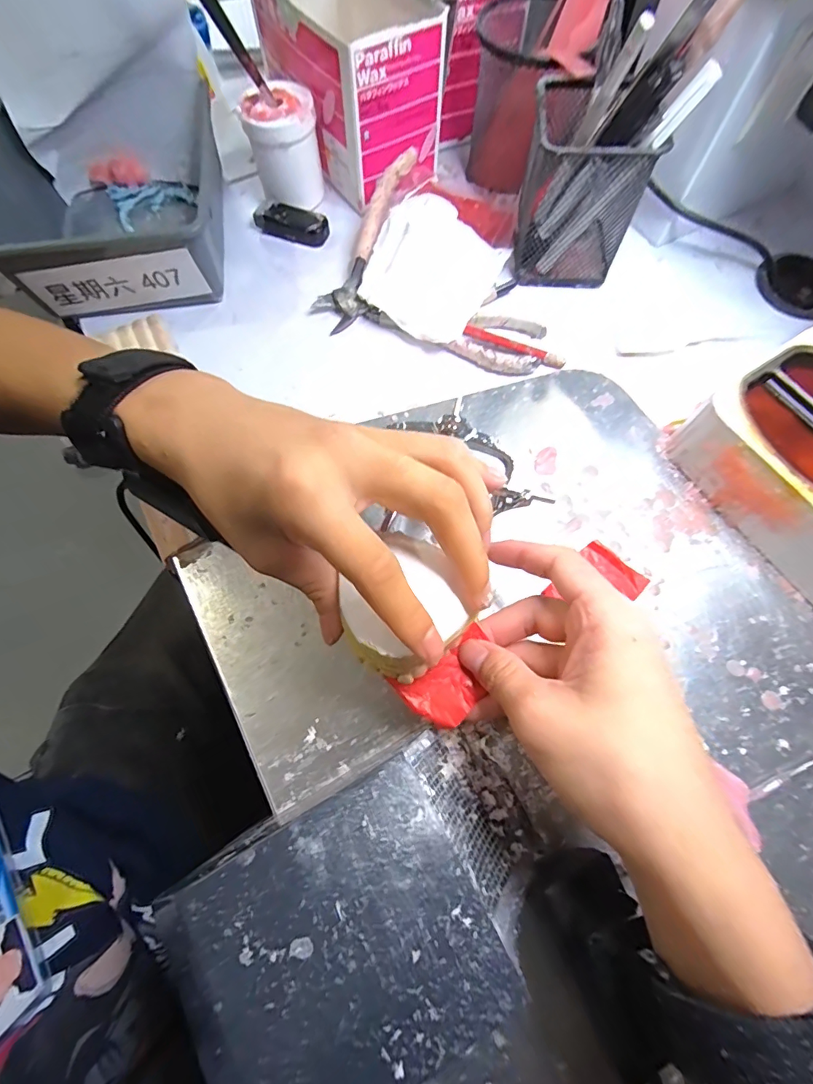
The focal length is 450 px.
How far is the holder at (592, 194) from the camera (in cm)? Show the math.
Endpoints: (545, 77), (597, 287)
Real size ≈ 15.4 cm
Apparent size = √((597 - 545)² + (287 - 77)²) = 216 px
Distance from the camera = focal length × real size / apparent size = 450 × 15.4 / 216 = 32.1 cm
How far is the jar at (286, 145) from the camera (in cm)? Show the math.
Endpoints: (277, 79), (299, 208)
Real size ≈ 10.4 cm
Apparent size = √((299 - 277)² + (208 - 79)²) = 131 px
Distance from the camera = focal length × real size / apparent size = 450 × 10.4 / 131 = 35.7 cm
